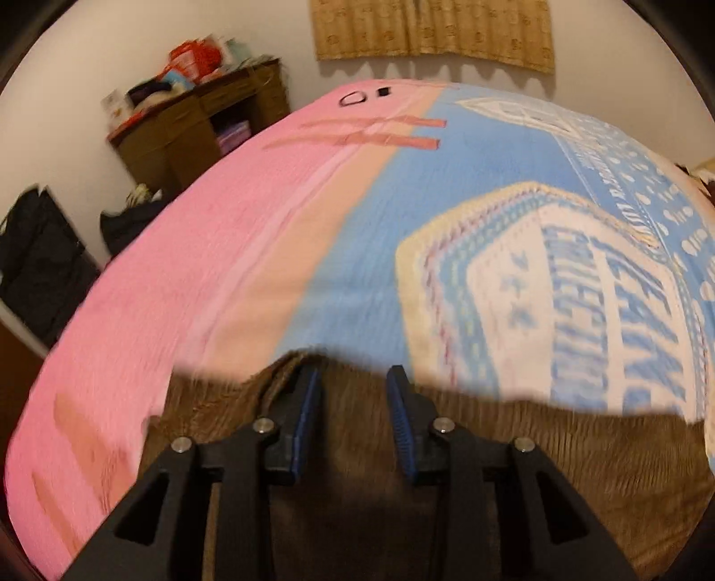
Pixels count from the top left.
Query: what is distance of the surface at x=300, y=204 to the camera
A. 21.0 cm
B. 38.3 cm
C. 11.5 cm
Result: A
Query: what is distance of the surface at x=245, y=119 to the camera
A. 137.3 cm
B. 210.1 cm
Result: A
Query: what is distance of the wooden desk at x=191, y=130 to the camera
A. 340.6 cm
B. 179.0 cm
C. 49.5 cm
D. 94.1 cm
Result: D
Query: what is distance of the surface at x=320, y=145 to the camera
A. 79.7 cm
B. 48.4 cm
C. 29.4 cm
Result: C
Query: what is distance of the surface at x=319, y=73 to the camera
A. 251.6 cm
B. 132.7 cm
Result: B
Query: what is distance of the surface at x=161, y=409 to the camera
A. 49.2 cm
B. 24.3 cm
C. 12.0 cm
D. 5.9 cm
Result: C
Query: What's the depth of the surface at x=580, y=290 in this frame?
A. 24.6 cm
B. 12.5 cm
Result: B
